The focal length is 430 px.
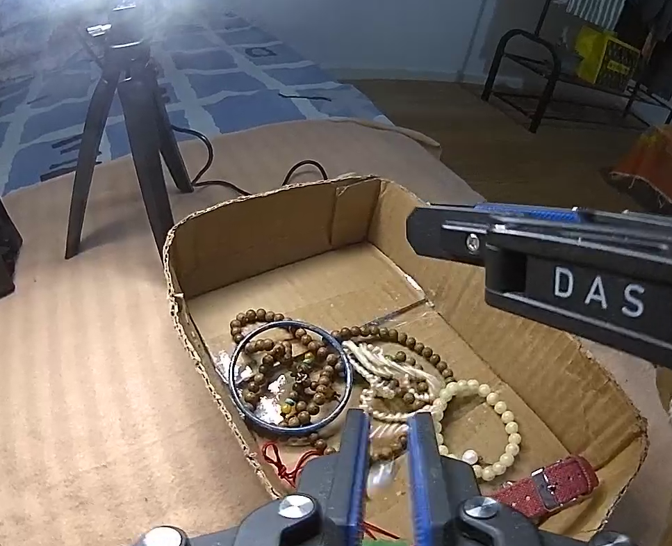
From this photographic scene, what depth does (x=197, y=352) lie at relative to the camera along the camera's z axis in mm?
185

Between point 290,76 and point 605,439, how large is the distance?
718mm

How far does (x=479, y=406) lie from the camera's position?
24.1 centimetres

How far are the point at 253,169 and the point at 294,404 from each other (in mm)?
268

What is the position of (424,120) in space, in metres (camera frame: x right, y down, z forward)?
(0.309, -0.557, 1.464)

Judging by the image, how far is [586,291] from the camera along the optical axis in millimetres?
66

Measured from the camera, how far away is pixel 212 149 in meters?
0.444

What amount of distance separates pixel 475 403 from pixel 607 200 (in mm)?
1341

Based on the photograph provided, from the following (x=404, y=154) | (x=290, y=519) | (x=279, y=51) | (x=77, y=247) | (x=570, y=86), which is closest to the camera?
(x=290, y=519)

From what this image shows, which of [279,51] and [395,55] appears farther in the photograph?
[395,55]

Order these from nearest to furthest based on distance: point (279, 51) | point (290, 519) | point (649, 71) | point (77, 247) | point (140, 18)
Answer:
point (290, 519) → point (140, 18) → point (77, 247) → point (279, 51) → point (649, 71)

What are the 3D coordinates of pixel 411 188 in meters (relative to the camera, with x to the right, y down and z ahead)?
(0.075, -0.087, 0.430)

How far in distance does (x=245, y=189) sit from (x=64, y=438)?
267 mm

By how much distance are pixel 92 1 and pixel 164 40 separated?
84.0cm

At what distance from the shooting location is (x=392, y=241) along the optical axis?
0.323m

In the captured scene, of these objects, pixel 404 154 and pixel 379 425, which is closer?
pixel 379 425

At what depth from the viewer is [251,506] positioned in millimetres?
190

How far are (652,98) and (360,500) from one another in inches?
112.69

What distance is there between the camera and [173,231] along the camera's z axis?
0.243m

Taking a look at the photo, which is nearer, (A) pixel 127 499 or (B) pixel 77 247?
(A) pixel 127 499

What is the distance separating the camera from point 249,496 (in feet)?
0.636

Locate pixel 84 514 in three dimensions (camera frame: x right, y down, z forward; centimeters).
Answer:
(-13.9, 12.1, 17.1)

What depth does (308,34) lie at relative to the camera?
1508mm
